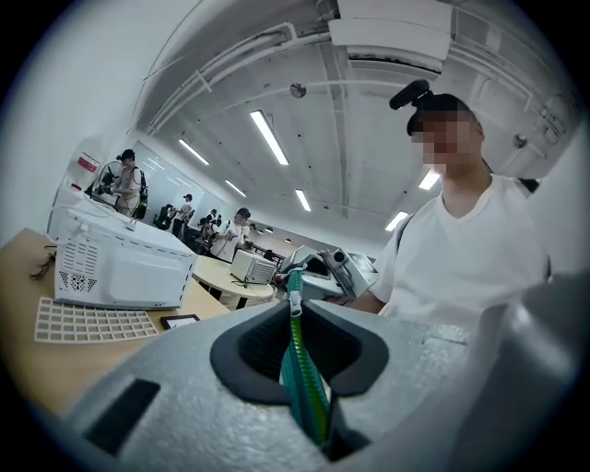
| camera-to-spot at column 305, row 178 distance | 4.27 m |
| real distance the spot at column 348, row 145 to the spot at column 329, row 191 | 2.17 m |
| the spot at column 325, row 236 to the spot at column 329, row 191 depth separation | 0.84 m |
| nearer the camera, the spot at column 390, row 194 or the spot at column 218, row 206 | the spot at column 390, row 194 |
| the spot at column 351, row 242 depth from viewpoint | 5.01 m |
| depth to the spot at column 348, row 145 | 2.27 m |
